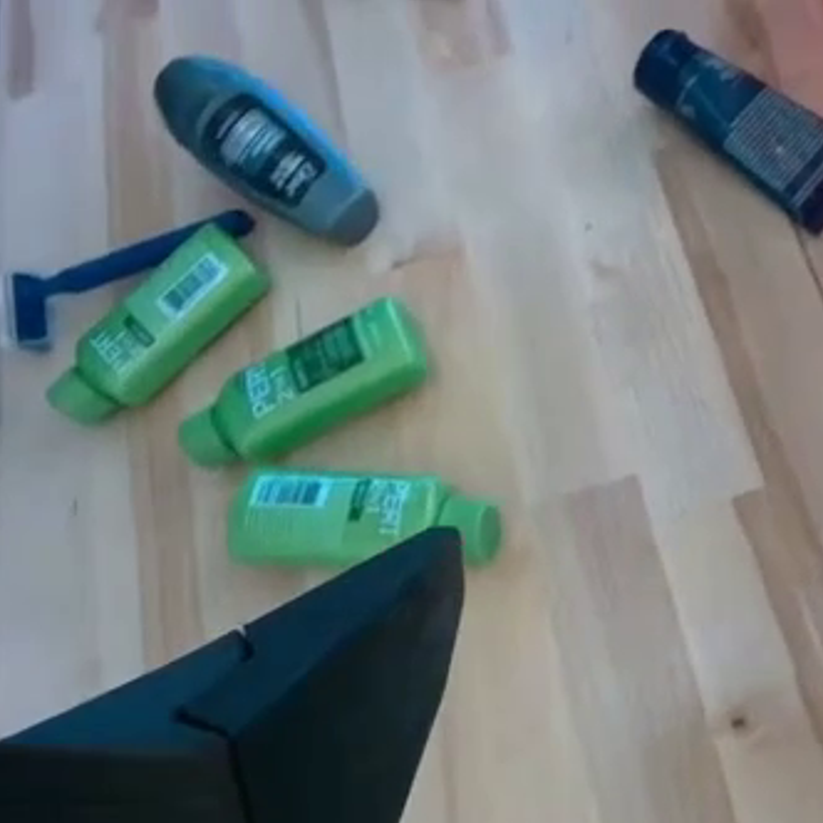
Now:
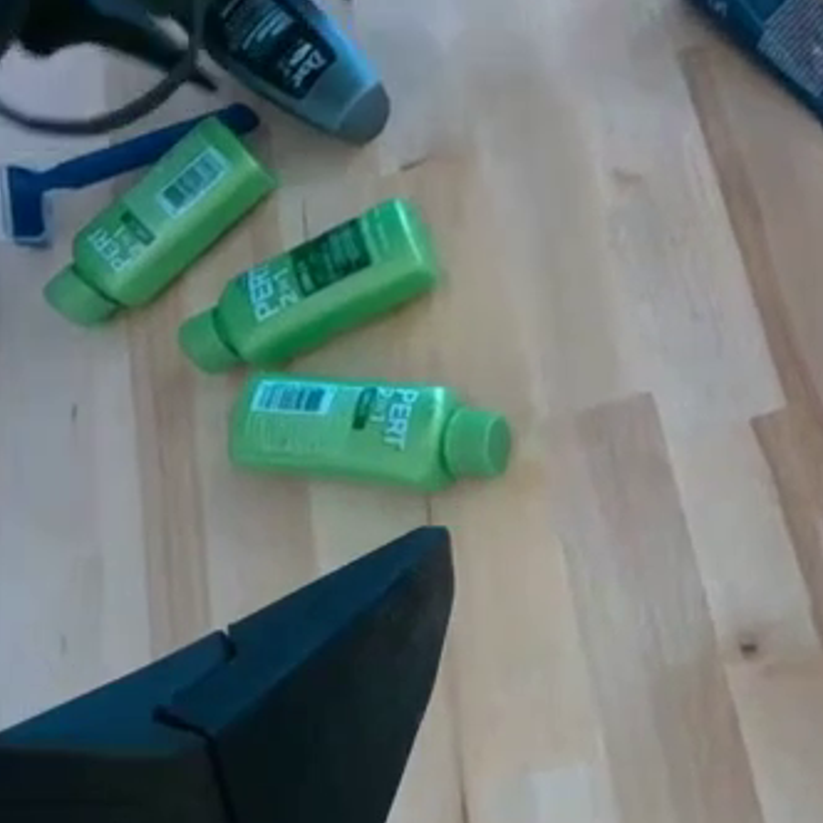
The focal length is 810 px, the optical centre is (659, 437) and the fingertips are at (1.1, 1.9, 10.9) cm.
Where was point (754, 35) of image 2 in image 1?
[720, 137]
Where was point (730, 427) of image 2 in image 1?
[712, 507]
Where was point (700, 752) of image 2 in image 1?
out of view
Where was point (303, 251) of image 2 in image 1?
[298, 349]
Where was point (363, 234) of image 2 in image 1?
[355, 332]
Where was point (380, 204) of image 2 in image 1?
[372, 302]
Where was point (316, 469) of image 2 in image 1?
[312, 561]
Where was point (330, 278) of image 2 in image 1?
[325, 375]
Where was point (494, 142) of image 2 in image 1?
[478, 241]
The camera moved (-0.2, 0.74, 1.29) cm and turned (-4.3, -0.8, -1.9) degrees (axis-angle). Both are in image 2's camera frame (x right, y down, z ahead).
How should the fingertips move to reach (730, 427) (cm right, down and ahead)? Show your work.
Same point in image 1: (712, 507)
Lens distortion: small
Without the rotation = (712, 507) rotated by (4.3, 0.8, 1.9) degrees = (722, 448)
Parallax in y = 448 − 427 = 21 px
Pixels from centre = 448 − 437 = 11 px
Depth = (focal length × move down − pixels from centre × move ahead) ÷ parallax = (810 × 0.74 − 11 × 1.29) ÷ 21 = (599.4 − 14.19) ÷ 21 = 585.21 ÷ 21 = 27.9 cm
Right of the camera = (x − centre x) × depth ÷ focal length = (730 − 659) × 27.9 ÷ 810 = 2.4 cm
Down from the camera = (y − centre y) × depth ÷ focal length = (427 − 437) × 27.9 ÷ 810 = -0.3 cm
Offset = (right, down, depth) − fingertips = (2.4, -0.3, 27.9) − (1.1, 1.9, 10.9) = (1.3, -2.2, 17.0) cm
Would closing now pinch that exact spot? no
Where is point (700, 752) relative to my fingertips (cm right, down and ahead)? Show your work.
Same point in image 1: out of view, so can't triangulate
Estimated depth ≈ 25.3 cm
Right of the camera = (x − centre x) × depth ÷ focal length = (700 − 659) × 25.3 ÷ 810 = 1.3 cm
Down from the camera = (y − centre y) × depth ÷ focal length = (752 − 437) × 25.3 ÷ 810 = 9.8 cm
Offset = (right, down, depth) − fingertips = (1.3, 9.8, 25.3) − (1.1, 1.9, 10.9) = (0.2, 7.9, 14.4) cm
Would closing now pinch that exact spot? no
